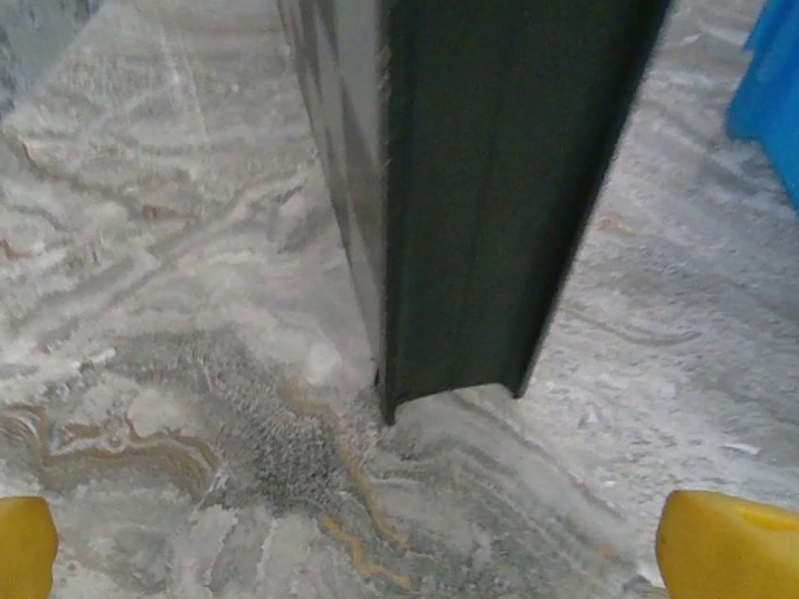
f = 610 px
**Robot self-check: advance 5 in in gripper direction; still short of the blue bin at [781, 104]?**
yes

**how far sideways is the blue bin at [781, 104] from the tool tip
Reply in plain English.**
I need to move sideways to line up with the blue bin at [781, 104], and the move is 6.4 in to the right.

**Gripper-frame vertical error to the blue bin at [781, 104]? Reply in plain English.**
Relative to where the jaws point in the wrist view, the blue bin at [781, 104] is 1.6 in up.

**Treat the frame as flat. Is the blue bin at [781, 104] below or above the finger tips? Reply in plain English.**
In the frame, the blue bin at [781, 104] is above the finger tips.

